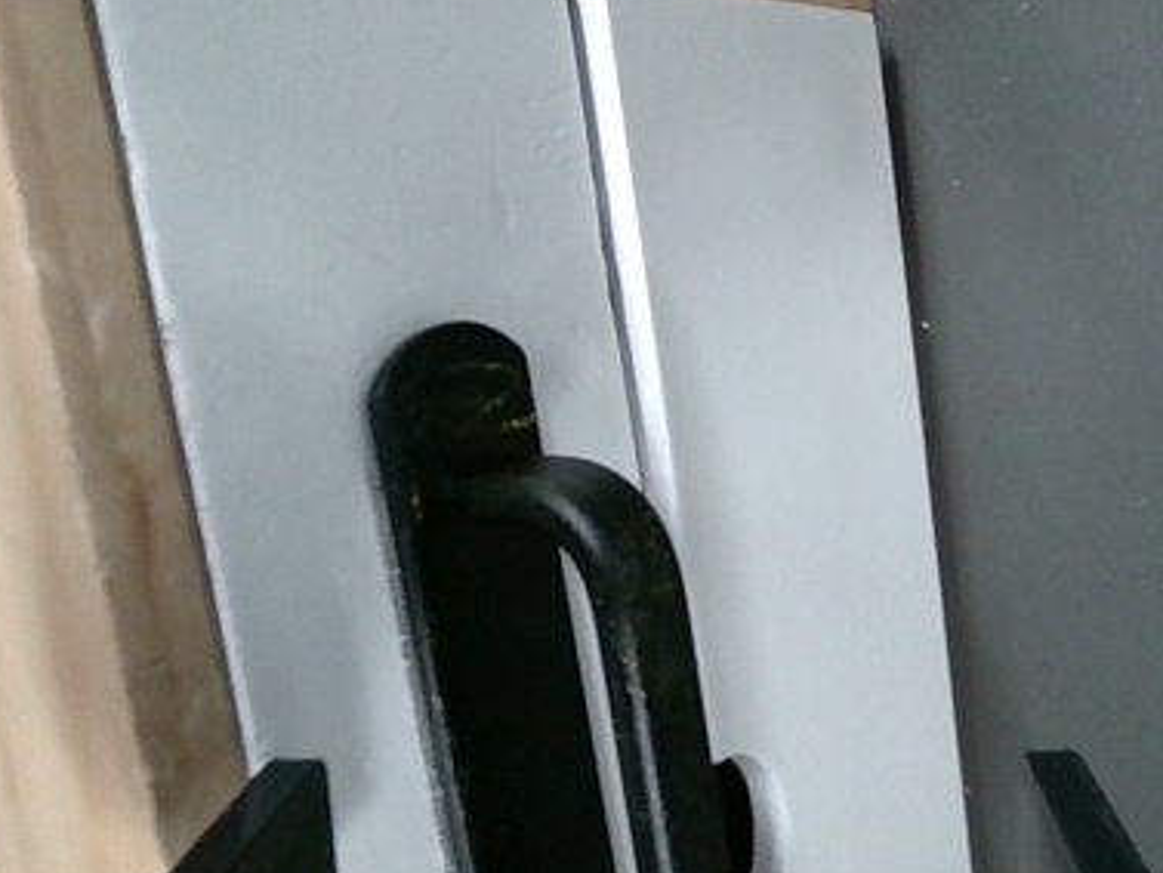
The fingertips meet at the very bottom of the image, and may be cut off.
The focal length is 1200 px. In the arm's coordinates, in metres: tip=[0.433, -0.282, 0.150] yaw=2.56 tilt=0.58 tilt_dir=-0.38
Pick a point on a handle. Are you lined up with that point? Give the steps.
Handle: pixel (640, 775)
Going straight down, the gripper lands at: (681, 835)
Offset right in the picture: about -0.002 m
Offset up in the picture: about 0.011 m
Picture right, in the arm's axes = (cos(yaw), sin(yaw)) = (cos(2.56), sin(2.56)) = (-0.836, 0.549)
Picture up, in the arm's axes = (-sin(yaw), cos(yaw)) = (-0.549, -0.836)
Move = offset right * picture right + offset up * picture up = -0.002 * (-0.836, 0.549) + 0.011 * (-0.549, -0.836) = (-0.004, -0.010) m
New position = tip + move = (0.433, -0.282) + (-0.004, -0.010) = (0.429, -0.292) m
Distance to move = sqrt((-0.004)^2 + (-0.010)^2) = 0.011 m
Lined up (within 0.02 m)? 0.011 < 0.02, so yes
